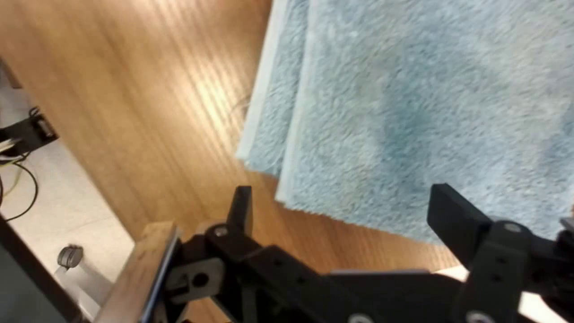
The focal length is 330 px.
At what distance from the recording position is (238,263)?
3.68 inches

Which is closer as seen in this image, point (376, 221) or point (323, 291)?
point (323, 291)

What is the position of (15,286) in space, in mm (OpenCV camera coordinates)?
(-208, 94, 251)

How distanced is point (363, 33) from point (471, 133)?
0.08 m

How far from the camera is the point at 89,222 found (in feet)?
3.07

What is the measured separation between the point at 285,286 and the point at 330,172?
0.390ft

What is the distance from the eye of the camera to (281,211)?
0.22 metres

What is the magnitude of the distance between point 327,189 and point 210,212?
3.12 inches

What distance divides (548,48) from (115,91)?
0.765ft

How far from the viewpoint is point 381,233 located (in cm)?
22.0

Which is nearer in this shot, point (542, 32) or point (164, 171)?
point (542, 32)

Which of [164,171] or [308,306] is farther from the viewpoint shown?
[164,171]

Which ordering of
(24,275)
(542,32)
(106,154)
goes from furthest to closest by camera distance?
(24,275)
(106,154)
(542,32)

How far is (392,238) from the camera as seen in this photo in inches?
8.72

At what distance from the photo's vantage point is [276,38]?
16.9 cm

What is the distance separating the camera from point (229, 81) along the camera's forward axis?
183mm

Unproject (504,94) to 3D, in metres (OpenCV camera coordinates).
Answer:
(0.117, -0.037, 0.179)

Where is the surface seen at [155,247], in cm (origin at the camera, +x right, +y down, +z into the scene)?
(-4.1, 2.6, 10.1)

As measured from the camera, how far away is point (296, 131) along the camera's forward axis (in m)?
0.18

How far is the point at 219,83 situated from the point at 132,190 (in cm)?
9.3

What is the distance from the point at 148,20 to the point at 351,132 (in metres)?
0.12

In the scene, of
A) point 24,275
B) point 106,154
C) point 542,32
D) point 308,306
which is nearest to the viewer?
point 308,306

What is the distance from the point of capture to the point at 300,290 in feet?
0.26
